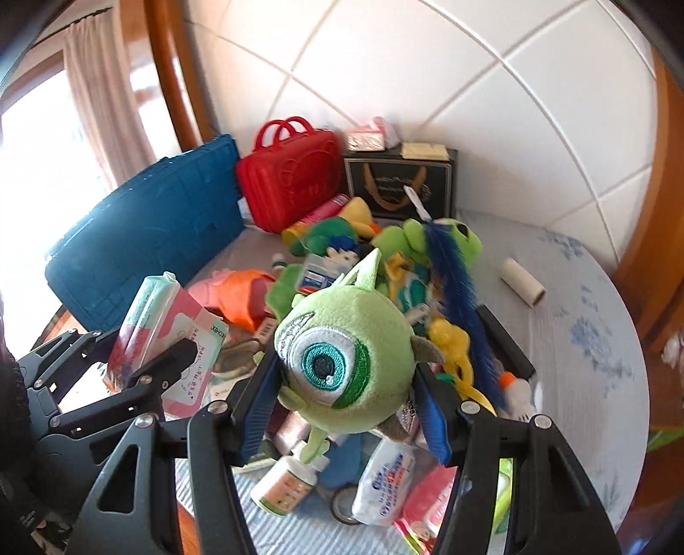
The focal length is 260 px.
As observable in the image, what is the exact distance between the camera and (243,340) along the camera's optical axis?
1.449ft

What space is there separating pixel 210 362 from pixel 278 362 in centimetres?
10.8

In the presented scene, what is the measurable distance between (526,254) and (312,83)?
74.6 centimetres

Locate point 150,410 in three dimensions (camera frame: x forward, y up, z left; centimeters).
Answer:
(9.3, -6.0, 9.5)

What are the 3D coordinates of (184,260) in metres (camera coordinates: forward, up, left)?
(0.539, 0.066, 0.377)

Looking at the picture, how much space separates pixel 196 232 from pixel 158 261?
4.72 inches

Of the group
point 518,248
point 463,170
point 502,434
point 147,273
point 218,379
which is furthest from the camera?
point 463,170

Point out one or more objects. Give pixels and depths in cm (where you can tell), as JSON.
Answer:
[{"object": "cardboard roll", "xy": [522, 282], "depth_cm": 39.7}, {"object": "round table", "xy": [590, 342]}, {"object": "green one-eyed plush monster", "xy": [342, 363], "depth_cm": 8.7}, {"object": "tissue pack", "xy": [171, 337], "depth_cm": 13.9}]

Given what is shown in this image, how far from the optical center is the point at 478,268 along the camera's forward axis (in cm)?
48.8

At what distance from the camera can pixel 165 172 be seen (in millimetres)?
437

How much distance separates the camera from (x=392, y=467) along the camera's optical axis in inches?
9.33

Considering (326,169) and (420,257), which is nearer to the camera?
(420,257)

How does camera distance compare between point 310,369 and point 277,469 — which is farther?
point 277,469

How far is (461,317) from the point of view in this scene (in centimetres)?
33.4

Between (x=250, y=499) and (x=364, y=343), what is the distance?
33.6cm

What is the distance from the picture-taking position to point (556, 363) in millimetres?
306

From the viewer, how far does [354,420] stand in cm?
8.7

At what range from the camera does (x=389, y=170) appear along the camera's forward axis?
558 millimetres
